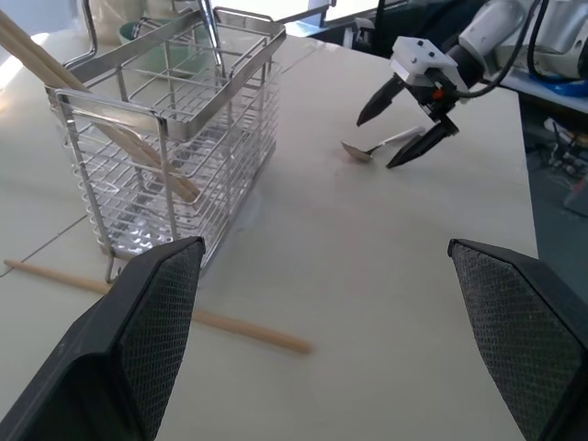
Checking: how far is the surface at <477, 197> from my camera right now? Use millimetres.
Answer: 401
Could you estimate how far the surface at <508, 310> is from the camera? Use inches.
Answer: 3
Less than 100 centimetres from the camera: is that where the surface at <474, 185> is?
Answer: yep
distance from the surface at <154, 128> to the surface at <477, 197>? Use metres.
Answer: 0.35
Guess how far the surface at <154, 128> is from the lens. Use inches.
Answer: 7
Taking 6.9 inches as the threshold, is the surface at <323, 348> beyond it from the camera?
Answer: yep
